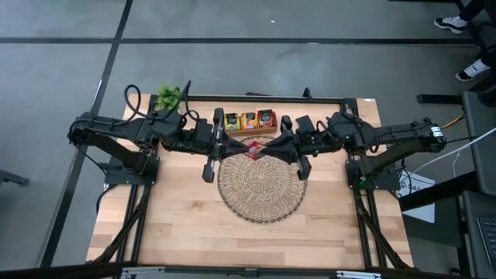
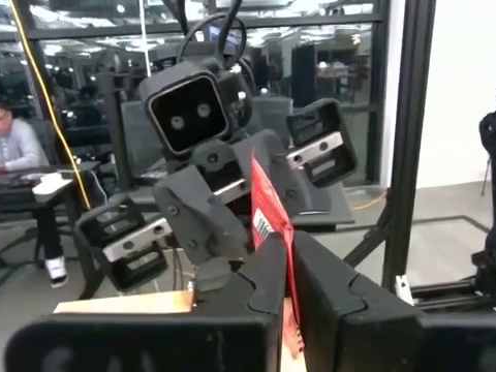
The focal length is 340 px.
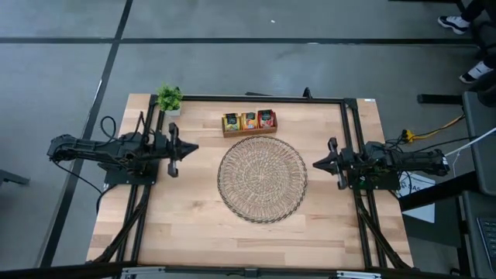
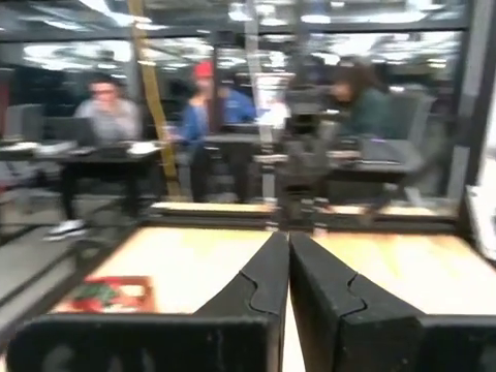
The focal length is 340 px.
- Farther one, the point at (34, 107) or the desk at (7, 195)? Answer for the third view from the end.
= point at (34, 107)
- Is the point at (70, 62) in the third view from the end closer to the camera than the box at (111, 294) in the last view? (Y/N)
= N
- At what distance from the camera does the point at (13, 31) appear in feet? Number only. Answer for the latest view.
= 11.3
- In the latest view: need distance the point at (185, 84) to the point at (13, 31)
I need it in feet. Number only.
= 5.9
